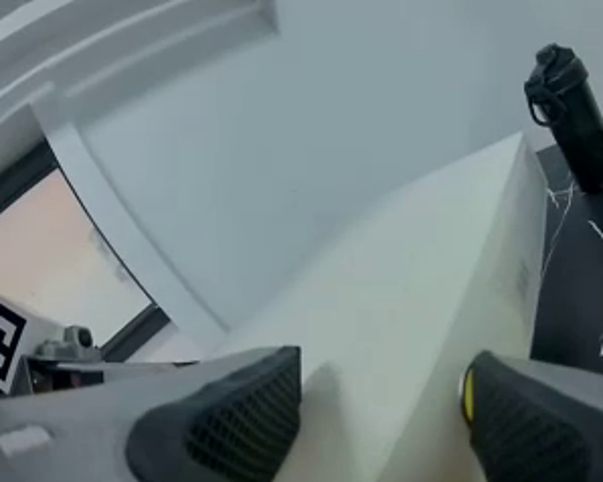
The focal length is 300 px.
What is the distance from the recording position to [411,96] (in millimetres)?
963

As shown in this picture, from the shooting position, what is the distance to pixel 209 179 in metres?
1.211

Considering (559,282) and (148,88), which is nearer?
(559,282)

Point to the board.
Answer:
(393, 320)

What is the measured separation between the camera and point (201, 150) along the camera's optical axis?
3.954 feet

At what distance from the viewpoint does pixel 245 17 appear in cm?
128.4

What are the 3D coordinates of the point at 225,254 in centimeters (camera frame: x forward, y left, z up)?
(121.5, 29.5, -5.3)

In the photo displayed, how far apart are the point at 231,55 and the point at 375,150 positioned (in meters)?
0.796

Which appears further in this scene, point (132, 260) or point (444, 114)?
point (132, 260)

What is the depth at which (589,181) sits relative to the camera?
30.7 centimetres

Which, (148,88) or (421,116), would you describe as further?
(148,88)

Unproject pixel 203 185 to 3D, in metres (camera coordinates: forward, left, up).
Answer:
(1.203, 0.389, 0.211)

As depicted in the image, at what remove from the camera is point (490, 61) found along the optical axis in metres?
0.651

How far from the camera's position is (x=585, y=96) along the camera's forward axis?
9.92 inches

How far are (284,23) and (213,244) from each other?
1040 millimetres

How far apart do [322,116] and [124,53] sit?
3.024ft

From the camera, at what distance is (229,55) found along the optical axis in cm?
125.5

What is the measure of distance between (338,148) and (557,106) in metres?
1.134
